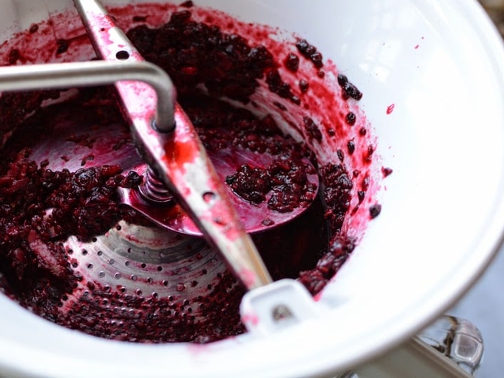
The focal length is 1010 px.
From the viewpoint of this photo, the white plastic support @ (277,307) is 29.8 centimeters away.
